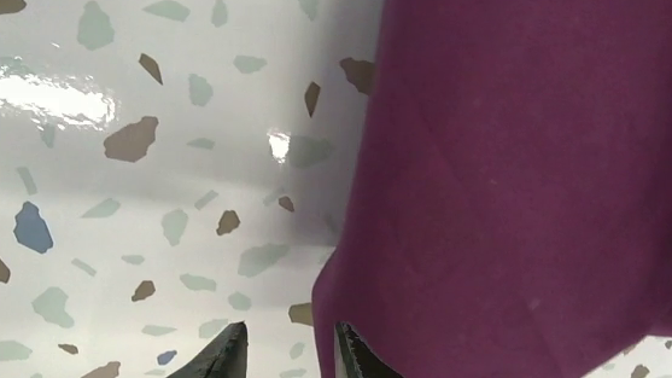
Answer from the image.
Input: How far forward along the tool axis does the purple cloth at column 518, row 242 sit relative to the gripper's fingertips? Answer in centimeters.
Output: Roughly 5.2 cm
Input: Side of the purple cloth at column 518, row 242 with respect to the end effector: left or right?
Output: Right
